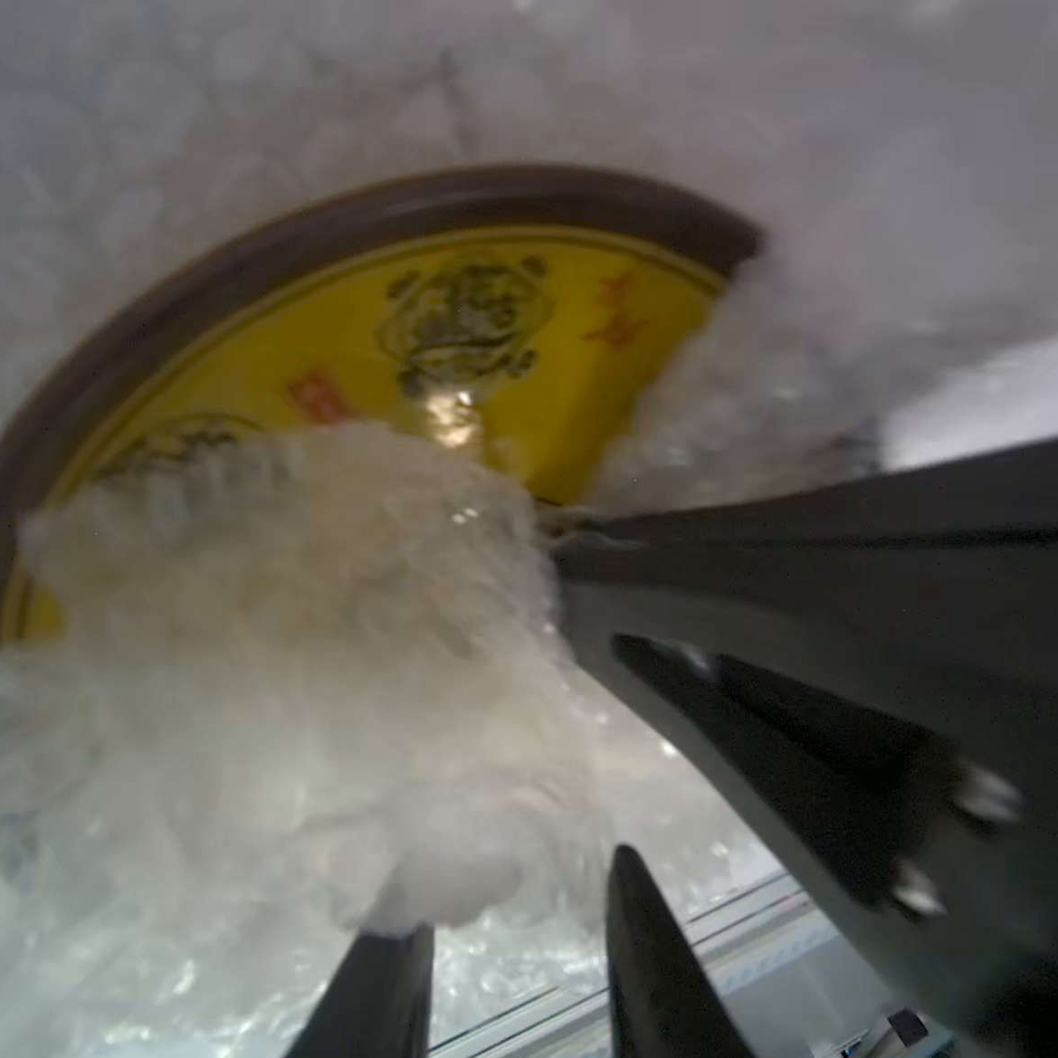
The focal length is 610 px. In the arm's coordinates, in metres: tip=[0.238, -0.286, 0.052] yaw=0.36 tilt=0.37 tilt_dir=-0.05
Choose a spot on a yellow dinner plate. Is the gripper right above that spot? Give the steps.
Yellow dinner plate: pixel (500, 375)
Where the gripper would land: (467, 681)
Error right in the picture ≈ 0.009 m
Error up in the picture ≈ 0.062 m
Picture right, in the arm's axes = (cos(yaw), sin(yaw)) = (cos(0.36), sin(0.36)) = (0.936, 0.352)
Picture up, in the arm's axes = (-sin(yaw), cos(yaw)) = (-0.352, 0.936)
Move = error right · picture right + error up · picture up = 0.009 · (0.936, 0.352) + 0.062 · (-0.352, 0.936) = (-0.013, 0.061) m
New position = tip + move = (0.238, -0.286) + (-0.013, 0.061) = (0.225, -0.225) m
Distance to move = √((-0.013)² + 0.061²) = 0.062 m
Lined up (within 0.02 m)? 0.062 ≥ 0.02, so no
